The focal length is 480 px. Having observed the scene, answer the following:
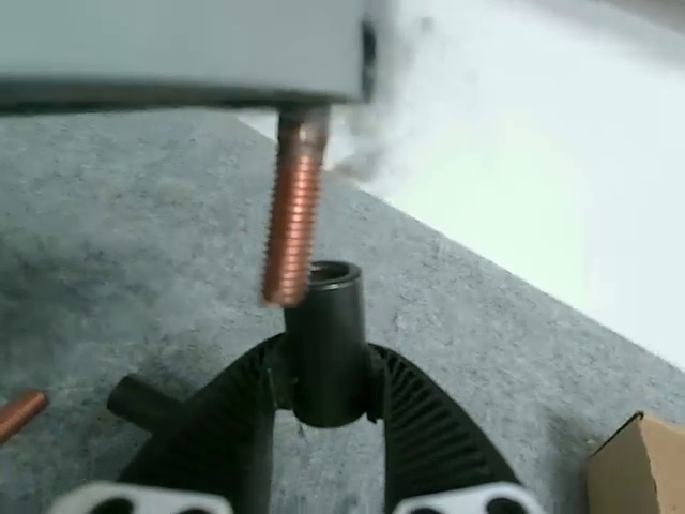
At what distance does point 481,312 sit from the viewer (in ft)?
1.227

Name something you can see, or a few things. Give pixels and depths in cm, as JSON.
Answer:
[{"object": "black sleeve", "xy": [323, 344], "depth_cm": 10.9}, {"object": "grey mat", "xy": [128, 213], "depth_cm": 32.2}]

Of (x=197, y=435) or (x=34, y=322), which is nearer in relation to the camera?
(x=197, y=435)

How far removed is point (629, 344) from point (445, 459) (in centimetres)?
40.0

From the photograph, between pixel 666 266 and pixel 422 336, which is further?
pixel 666 266

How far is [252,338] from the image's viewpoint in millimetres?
269

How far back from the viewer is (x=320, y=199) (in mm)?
448

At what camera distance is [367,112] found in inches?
17.84

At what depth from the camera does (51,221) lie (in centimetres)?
29.0

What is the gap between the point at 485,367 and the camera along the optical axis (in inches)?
12.60

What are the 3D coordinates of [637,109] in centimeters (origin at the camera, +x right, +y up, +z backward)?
(21.1, 11.0, -36.1)

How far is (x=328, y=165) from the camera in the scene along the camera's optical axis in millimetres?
490

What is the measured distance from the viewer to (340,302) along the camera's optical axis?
10.8 centimetres

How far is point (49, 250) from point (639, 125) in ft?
1.335

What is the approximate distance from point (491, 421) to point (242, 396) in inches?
8.68

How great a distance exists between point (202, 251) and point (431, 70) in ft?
0.814

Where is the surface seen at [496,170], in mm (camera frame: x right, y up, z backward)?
(123, 76, -422)

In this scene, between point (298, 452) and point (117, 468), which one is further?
point (298, 452)
